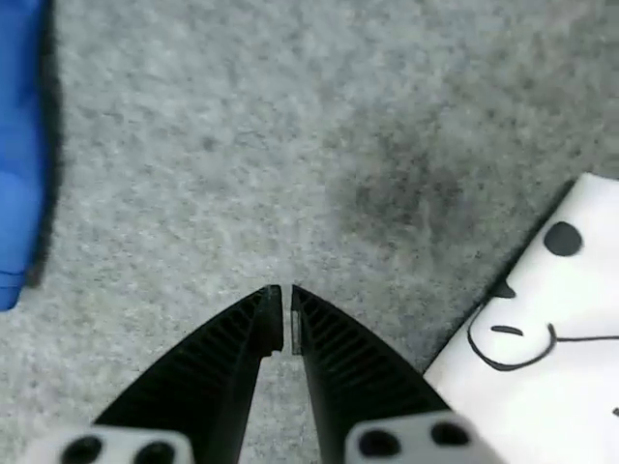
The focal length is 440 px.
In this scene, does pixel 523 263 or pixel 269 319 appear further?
pixel 523 263

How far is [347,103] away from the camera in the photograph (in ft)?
0.449

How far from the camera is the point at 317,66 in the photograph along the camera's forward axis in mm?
131

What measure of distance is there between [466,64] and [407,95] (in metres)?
0.019

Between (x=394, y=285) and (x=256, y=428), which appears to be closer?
(x=394, y=285)

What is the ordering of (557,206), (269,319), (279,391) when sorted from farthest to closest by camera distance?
(279,391) > (557,206) > (269,319)

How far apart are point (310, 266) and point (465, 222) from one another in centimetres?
5.6

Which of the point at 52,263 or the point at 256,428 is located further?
the point at 256,428

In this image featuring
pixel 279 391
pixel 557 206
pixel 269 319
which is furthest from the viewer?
pixel 279 391

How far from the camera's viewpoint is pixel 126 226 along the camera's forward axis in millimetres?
159

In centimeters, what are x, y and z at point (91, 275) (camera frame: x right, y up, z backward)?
(-7.8, -1.8, -16.8)

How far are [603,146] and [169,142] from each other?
141 millimetres

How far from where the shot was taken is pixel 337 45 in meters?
0.129

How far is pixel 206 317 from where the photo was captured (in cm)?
17.1

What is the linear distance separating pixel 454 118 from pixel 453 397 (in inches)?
4.32

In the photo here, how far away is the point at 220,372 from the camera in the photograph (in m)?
0.095

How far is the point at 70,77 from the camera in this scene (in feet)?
0.437

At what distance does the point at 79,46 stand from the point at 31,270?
0.088 m

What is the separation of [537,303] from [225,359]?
0.372 ft

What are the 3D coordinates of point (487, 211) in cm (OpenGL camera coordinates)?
(6.5, 0.5, -15.1)

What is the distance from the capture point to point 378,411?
0.083 meters

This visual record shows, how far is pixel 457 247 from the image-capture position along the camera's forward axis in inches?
6.16

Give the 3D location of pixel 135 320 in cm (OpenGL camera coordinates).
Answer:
(-6.4, -3.7, -17.5)
